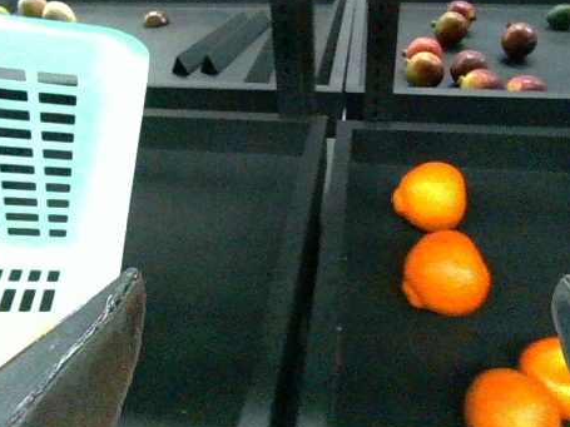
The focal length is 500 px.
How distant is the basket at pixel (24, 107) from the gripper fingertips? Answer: Approx. 32.1 cm
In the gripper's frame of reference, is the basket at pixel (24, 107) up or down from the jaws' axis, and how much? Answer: Down: 5.8 cm
